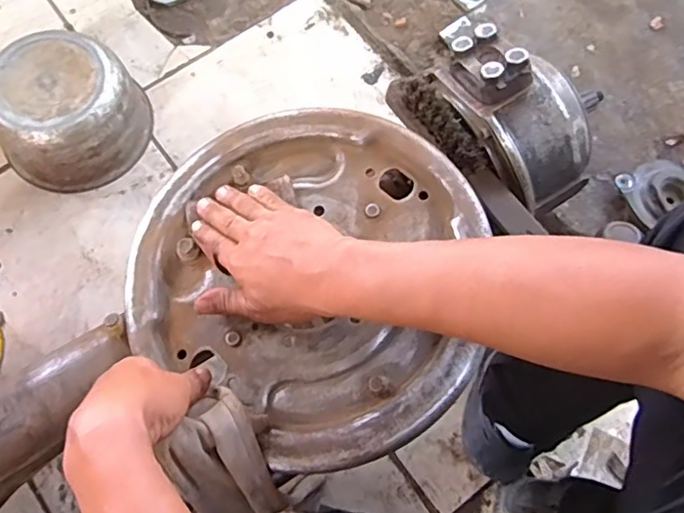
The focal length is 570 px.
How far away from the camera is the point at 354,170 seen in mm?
500

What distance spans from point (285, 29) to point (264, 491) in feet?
2.64

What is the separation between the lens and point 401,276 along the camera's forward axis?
371 millimetres

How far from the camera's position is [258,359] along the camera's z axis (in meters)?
0.46

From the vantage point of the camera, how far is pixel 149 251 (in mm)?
488

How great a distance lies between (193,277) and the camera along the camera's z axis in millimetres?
496

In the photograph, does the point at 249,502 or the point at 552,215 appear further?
the point at 552,215

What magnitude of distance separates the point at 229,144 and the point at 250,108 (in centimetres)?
44.8

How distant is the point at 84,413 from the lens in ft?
1.12

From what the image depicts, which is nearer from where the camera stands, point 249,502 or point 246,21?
point 249,502

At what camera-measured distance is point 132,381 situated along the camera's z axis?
367 millimetres

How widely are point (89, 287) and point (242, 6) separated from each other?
0.56 meters

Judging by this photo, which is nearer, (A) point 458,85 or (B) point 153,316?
(B) point 153,316

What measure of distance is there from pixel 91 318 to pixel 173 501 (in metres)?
0.56

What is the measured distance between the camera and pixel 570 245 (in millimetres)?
329

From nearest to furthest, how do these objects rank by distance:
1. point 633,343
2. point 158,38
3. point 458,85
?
1. point 633,343
2. point 458,85
3. point 158,38

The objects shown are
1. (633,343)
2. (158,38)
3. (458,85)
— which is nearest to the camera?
(633,343)

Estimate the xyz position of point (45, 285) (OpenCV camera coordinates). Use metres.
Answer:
(-0.434, 0.043, 0.829)

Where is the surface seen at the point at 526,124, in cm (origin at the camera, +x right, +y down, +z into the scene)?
(16.4, -11.8, 51.7)

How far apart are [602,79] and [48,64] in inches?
34.38

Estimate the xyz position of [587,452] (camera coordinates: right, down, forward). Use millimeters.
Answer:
(331, 265, 787)

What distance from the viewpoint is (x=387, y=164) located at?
500 mm

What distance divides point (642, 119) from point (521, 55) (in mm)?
572
